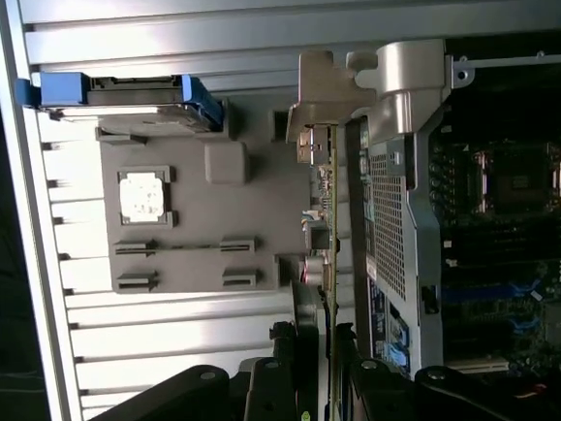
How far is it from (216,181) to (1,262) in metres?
1.363

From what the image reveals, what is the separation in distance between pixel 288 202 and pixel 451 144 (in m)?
0.179

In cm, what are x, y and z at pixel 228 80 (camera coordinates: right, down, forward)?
(-5.5, -13.6, 40.7)

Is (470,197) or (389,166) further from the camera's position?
(470,197)

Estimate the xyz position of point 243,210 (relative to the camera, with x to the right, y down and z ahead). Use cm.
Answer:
(-3.9, 0.1, 41.1)

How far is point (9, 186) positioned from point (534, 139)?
4.740 feet

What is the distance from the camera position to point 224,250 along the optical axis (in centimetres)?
39.2

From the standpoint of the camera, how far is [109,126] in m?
0.313

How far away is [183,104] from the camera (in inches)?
10.18

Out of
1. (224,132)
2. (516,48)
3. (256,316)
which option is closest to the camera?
(516,48)

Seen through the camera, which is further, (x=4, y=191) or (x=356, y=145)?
(x=4, y=191)

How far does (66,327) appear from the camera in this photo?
431mm

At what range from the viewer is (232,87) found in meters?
0.407

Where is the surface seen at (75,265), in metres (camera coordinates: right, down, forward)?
(-0.228, 0.061, 0.425)

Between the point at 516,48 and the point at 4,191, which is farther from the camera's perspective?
the point at 4,191

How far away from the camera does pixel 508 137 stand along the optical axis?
387 millimetres

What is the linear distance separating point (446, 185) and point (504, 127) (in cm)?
8.4

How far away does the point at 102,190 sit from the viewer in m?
0.416

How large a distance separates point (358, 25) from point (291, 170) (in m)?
0.166

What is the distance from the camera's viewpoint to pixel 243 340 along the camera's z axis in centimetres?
43.0

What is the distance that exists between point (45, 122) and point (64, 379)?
0.952 feet

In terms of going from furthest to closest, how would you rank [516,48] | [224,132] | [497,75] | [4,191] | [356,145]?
[4,191], [356,145], [224,132], [497,75], [516,48]

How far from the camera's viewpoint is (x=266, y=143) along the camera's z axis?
1.326 feet
